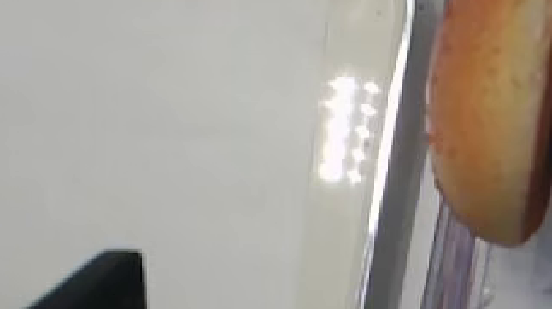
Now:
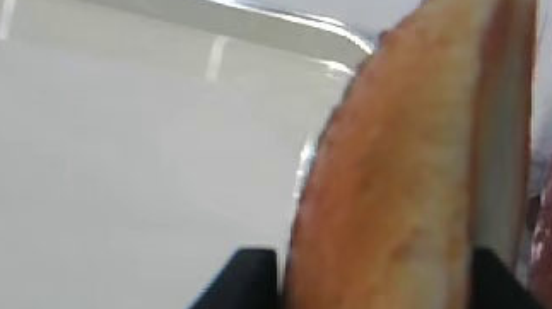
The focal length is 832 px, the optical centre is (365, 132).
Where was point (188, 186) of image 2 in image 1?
[242, 89]
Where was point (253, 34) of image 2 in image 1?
out of view
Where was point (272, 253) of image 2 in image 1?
on the gripper
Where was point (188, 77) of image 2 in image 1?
out of view
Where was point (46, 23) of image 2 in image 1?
out of view
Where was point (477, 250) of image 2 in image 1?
on the gripper
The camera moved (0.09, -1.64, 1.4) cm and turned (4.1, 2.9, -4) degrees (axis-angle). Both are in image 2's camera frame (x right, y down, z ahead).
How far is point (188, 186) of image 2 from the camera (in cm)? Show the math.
Same point in image 1: (242, 89)
Lens distortion: small
Corrected for the turn = (242, 89) rotated by (-4.1, -2.9, 4) degrees = (200, 138)
Disparity in y = 138 - 186 = -48 px
Pixels from centre = 138 - 132 = 6 px
Depth = (focal length * move down - pixels from centre * move ahead) / disparity = (832 * (-1.64) - 6 * 1.4) / (-48) = (-1364.48 - 8.4) / (-48) = -1372.88 / (-48) = 28.6 cm
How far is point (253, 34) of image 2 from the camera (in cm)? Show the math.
Same point in image 1: out of view, so can't triangulate
Estimated depth ~ 27.5 cm
